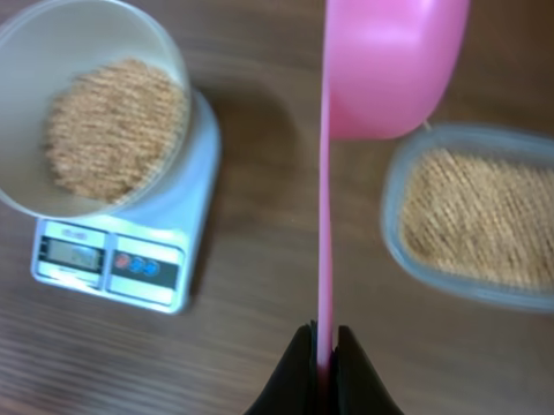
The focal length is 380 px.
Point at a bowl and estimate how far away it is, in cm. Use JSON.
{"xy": [489, 143], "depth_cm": 27.7}
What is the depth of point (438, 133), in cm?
27.7
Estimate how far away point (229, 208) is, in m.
0.359
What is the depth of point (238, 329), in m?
0.346
